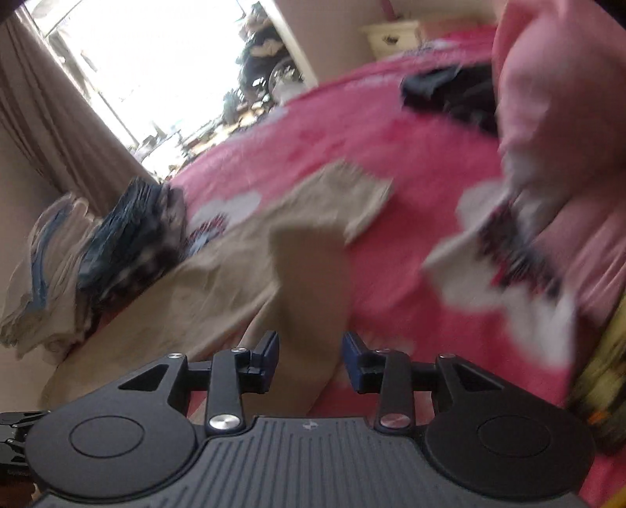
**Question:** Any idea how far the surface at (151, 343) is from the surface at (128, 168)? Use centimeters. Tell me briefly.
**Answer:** The straight-line distance between the surface at (151, 343) and the surface at (128, 168) is 158 cm.

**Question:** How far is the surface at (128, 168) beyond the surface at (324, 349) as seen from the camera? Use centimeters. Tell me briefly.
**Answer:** The front-to-back separation from the surface at (324, 349) back to the surface at (128, 168) is 124 cm.

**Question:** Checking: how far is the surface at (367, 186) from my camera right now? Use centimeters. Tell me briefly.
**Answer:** Along the camera's viewing axis, the surface at (367, 186) is 36 cm out.

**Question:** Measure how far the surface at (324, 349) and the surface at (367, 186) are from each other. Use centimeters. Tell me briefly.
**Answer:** Taking depth into account, the surface at (324, 349) and the surface at (367, 186) are 23 cm apart.

